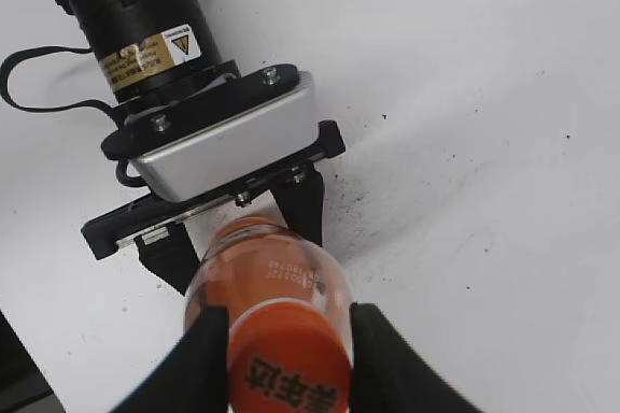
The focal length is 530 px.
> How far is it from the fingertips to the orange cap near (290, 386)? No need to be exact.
About 1 cm from the orange cap near (290, 386).
